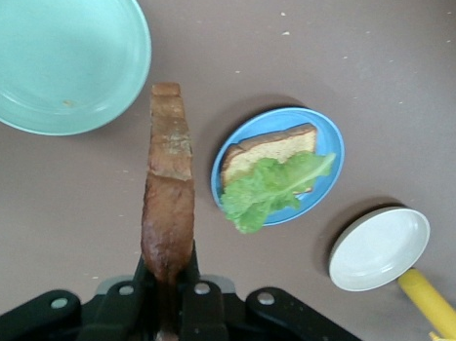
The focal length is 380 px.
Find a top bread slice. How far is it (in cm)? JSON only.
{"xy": [281, 144], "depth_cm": 51.2}
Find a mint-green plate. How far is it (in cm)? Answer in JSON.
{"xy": [47, 35], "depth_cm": 39.6}
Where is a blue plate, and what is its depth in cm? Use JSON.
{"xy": [283, 118], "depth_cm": 51.3}
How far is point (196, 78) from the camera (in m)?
0.463
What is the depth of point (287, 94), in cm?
50.5
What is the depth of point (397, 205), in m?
0.665
